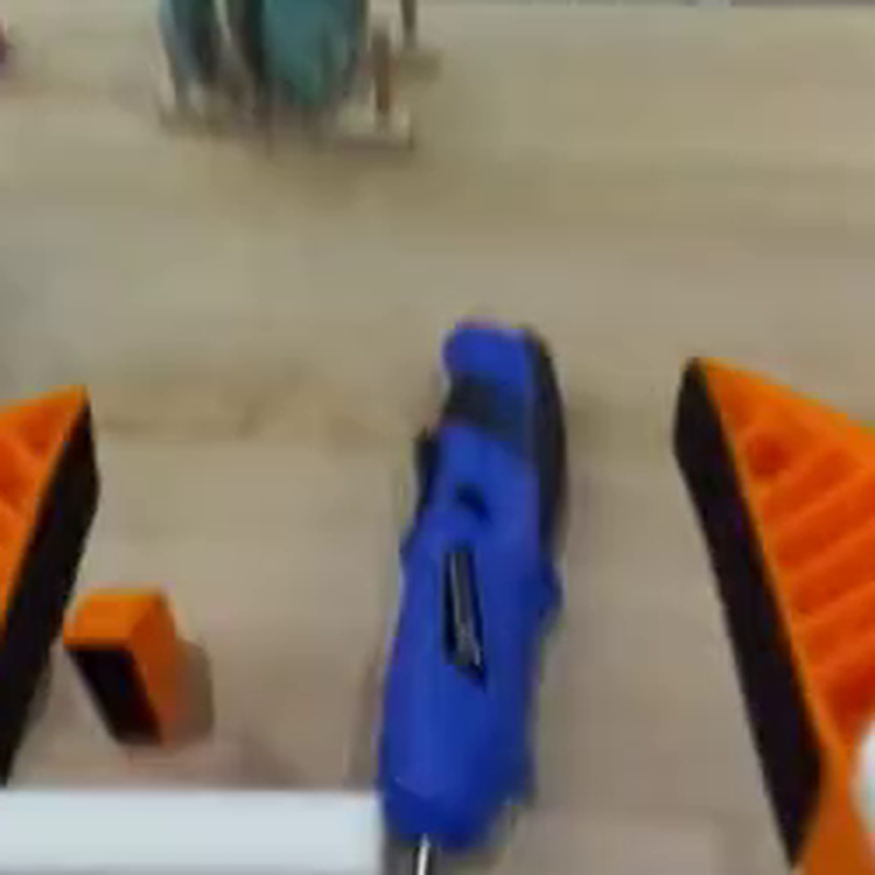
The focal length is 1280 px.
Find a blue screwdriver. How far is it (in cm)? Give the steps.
Pixel: (477, 600)
Opposite edges: (401, 614), (540, 633)
Span in pixels = sqrt((540 - 401)^2 + (633 - 614)^2) = 140 px
Actual span ≈ 4.7 cm
Distance = focal length * actual span / span in pixels = 1280 * 4.7 / 140 = 43.0 cm
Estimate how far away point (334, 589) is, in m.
0.47
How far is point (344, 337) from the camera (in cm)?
54.7
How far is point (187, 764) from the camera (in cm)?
43.2
